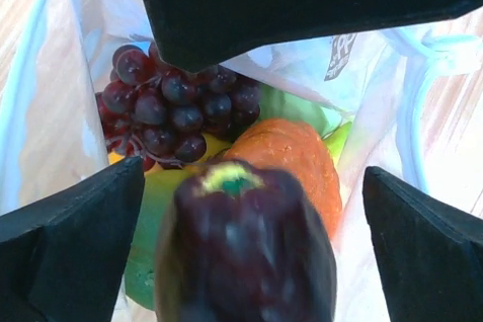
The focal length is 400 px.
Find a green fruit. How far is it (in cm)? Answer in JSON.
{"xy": [162, 182], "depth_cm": 21.5}
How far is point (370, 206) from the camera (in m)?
0.137
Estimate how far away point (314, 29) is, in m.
0.085
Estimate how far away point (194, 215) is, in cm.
13.1
